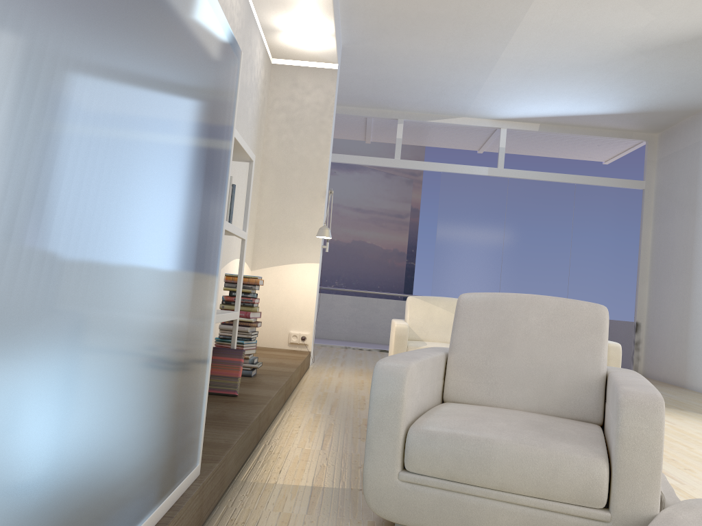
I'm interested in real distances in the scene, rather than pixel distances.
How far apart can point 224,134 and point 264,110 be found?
15.1 ft

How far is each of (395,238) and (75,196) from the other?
1495 cm

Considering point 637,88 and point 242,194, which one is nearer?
point 242,194

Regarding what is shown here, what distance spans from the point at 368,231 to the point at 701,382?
9.05 metres

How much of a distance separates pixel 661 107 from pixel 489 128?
7.73 ft

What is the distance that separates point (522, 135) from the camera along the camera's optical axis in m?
9.46

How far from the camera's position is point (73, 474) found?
1.04 m

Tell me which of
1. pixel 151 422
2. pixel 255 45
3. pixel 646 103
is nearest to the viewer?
pixel 151 422

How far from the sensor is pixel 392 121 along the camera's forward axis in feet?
30.6

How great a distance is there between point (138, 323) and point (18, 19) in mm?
680

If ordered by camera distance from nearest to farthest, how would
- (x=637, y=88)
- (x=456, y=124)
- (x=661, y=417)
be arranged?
(x=661, y=417), (x=637, y=88), (x=456, y=124)

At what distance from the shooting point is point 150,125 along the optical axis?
1250mm

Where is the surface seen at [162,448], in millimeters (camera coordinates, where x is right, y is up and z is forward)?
(-476, -471, 1539)

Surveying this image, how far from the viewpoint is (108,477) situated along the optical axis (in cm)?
120

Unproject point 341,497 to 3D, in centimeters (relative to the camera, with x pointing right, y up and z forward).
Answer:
(-4, -91, 236)

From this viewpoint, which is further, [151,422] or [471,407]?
[471,407]

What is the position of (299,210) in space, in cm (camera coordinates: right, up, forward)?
(-55, 55, 643)

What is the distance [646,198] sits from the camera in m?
8.97

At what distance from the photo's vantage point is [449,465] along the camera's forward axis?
197cm

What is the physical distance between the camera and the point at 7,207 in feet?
2.55

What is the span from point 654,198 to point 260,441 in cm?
786

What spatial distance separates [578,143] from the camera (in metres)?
9.59
